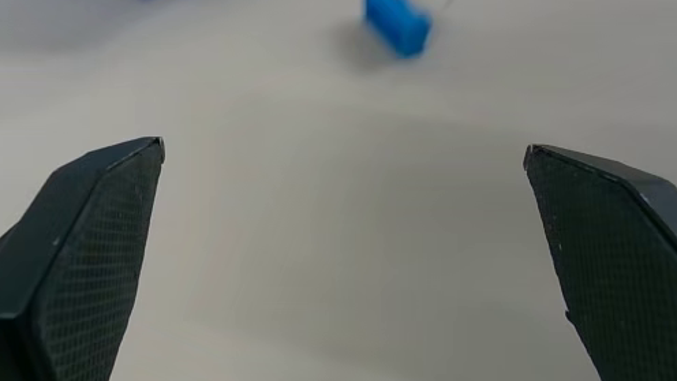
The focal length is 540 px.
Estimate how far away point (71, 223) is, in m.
0.066
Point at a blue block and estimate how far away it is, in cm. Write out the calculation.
Pixel: (399, 17)
Edges: (378, 35), (412, 1)
Apparent size = √((412 - 378)² + (35 - 1)²) = 48 px
Actual size ≈ 1.9 cm
Depth = focal length · actual size / apparent size = 540 · 1.9 / 48 = 21.4 cm
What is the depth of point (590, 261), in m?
0.080
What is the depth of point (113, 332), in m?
0.075
